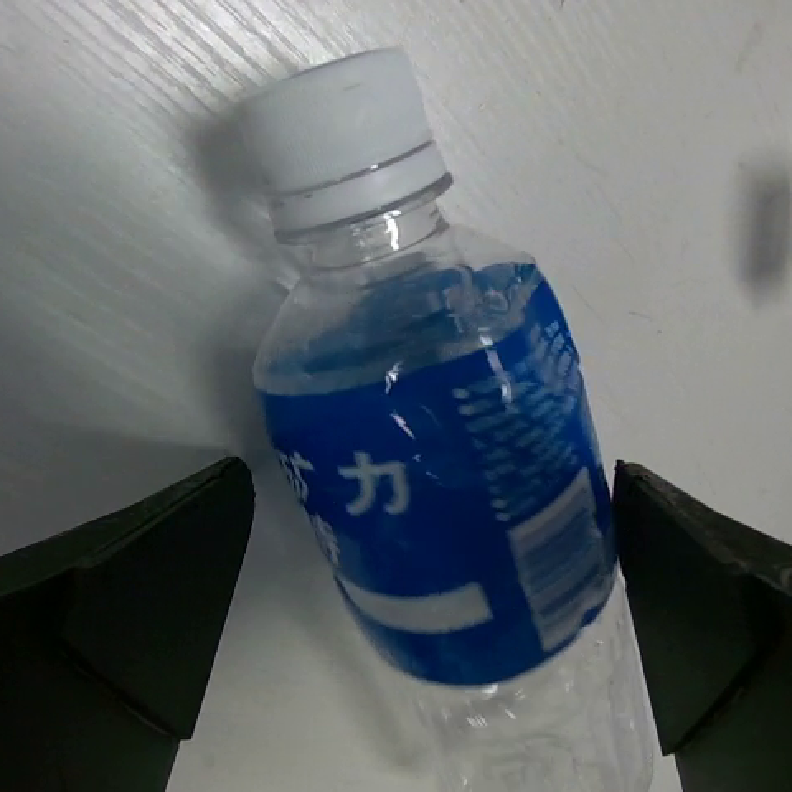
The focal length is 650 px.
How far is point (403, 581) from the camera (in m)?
0.117
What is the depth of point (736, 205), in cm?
19.7
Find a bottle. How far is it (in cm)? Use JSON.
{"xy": [419, 380], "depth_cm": 10.3}
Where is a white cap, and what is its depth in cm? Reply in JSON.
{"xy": [339, 136], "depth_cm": 9.8}
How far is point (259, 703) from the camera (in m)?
0.179
